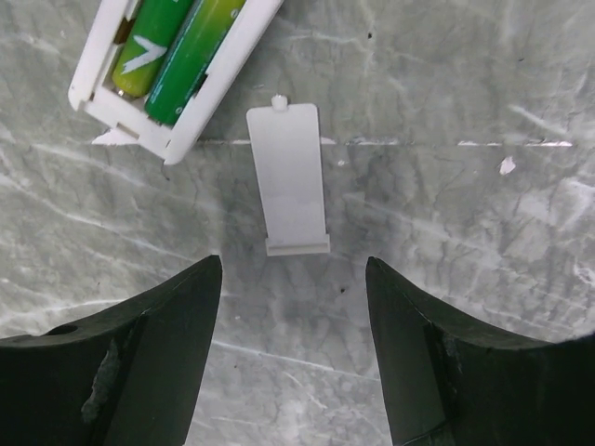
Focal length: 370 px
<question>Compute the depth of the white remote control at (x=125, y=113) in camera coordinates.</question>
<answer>105 mm.</answer>
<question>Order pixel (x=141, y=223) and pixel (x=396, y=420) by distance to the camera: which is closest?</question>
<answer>Pixel (x=396, y=420).</answer>
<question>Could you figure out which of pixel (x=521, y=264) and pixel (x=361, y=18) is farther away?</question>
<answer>Pixel (x=521, y=264).</answer>
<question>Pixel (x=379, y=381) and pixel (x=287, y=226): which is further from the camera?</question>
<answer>Pixel (x=379, y=381).</answer>
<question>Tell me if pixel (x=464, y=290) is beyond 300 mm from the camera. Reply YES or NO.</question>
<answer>NO.</answer>
